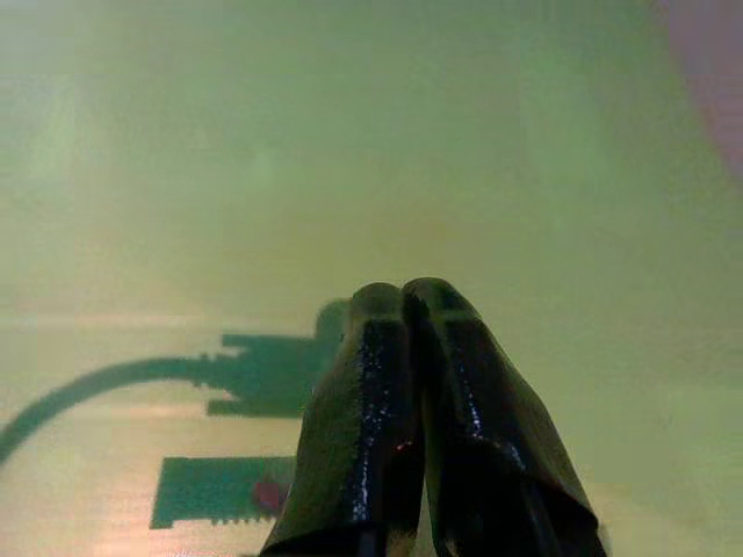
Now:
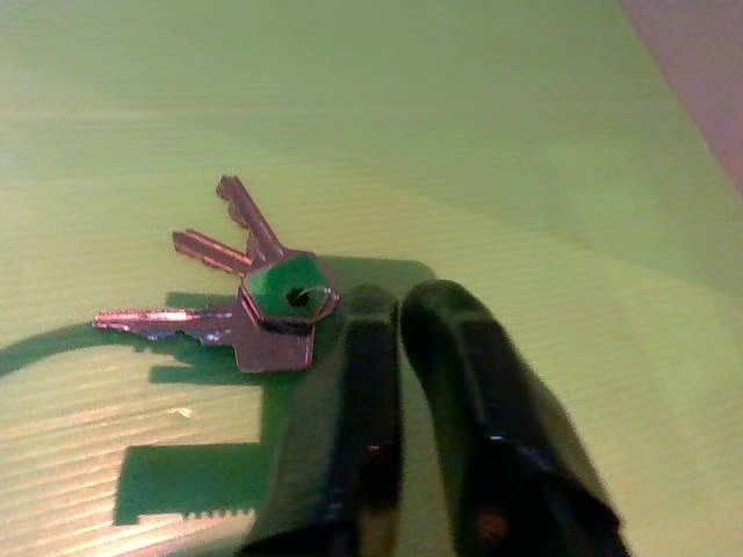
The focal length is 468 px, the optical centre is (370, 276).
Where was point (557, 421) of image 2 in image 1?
on the gripper
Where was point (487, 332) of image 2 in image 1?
on the gripper
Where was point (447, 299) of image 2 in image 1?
on the gripper
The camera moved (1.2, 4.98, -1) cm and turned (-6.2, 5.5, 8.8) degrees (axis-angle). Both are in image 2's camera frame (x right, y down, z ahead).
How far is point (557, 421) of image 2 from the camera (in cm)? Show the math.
Same point in image 1: it moves with the camera, so can't triangulate
Depth by eye ≈ 6.6 cm
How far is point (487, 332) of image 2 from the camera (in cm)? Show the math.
Same point in image 1: it moves with the camera, so can't triangulate
Depth by eye ≈ 7.6 cm
